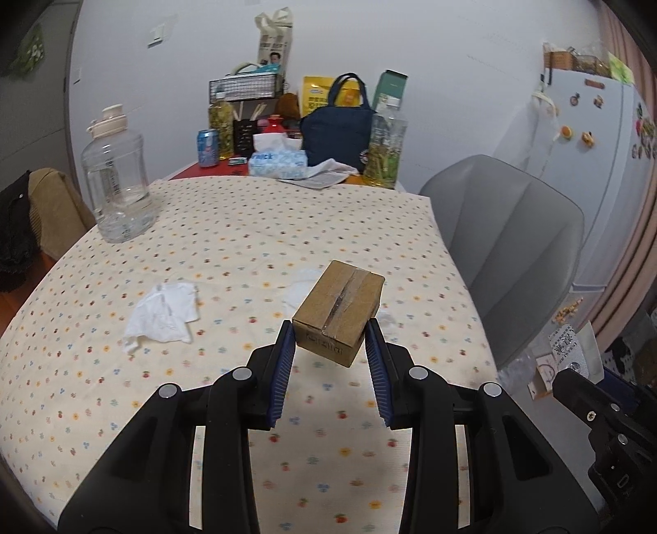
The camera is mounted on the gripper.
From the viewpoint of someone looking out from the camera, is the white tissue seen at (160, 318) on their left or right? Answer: Left
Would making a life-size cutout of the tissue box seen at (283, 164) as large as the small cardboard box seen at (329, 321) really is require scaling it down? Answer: Yes
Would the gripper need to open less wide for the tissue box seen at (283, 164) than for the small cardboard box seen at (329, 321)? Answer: No
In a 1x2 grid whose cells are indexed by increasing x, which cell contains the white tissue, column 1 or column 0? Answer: Column 0
